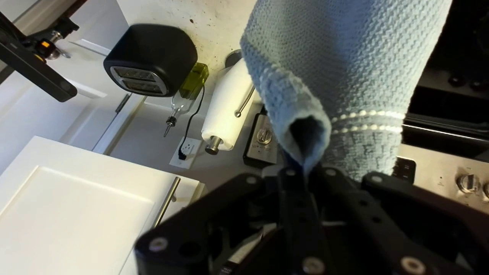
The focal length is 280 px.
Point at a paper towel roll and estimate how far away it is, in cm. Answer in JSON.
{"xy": [227, 107], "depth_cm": 80.7}
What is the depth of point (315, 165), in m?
0.14
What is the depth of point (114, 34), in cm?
129.3
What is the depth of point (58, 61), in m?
1.20
